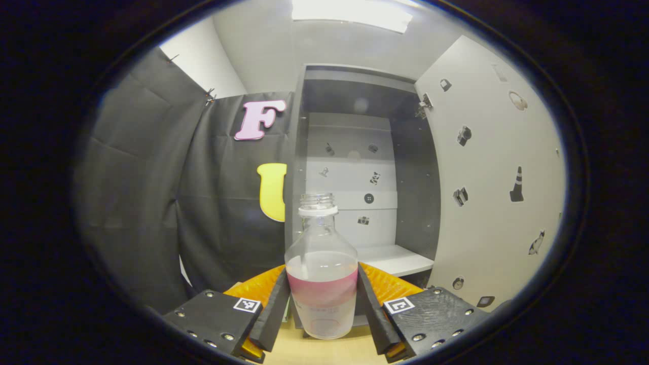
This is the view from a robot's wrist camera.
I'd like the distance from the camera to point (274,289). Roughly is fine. approx. 3 inches
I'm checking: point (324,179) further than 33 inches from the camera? no
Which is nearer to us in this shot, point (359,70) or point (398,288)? point (398,288)
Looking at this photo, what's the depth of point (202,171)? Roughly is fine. approx. 29 inches
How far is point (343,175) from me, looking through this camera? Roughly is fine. approx. 25 inches
